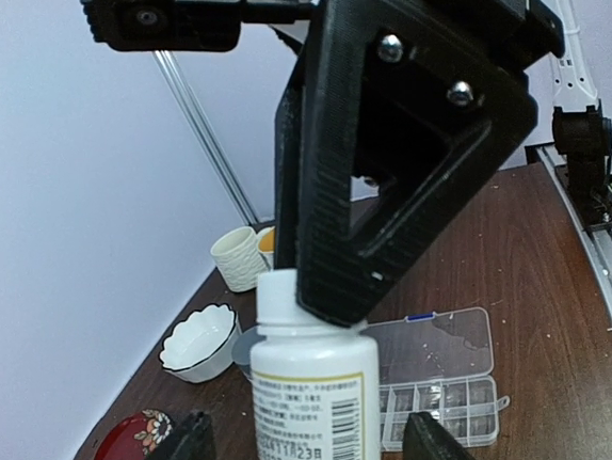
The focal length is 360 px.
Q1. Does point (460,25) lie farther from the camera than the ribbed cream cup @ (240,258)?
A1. no

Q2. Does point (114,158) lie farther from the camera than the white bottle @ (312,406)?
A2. yes

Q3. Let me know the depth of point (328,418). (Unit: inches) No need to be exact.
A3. The camera is 3in from point (328,418).

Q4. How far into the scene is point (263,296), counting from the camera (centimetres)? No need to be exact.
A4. 9cm or so.

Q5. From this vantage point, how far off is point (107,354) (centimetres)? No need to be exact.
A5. It's 55cm away.

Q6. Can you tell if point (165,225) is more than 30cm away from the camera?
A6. yes

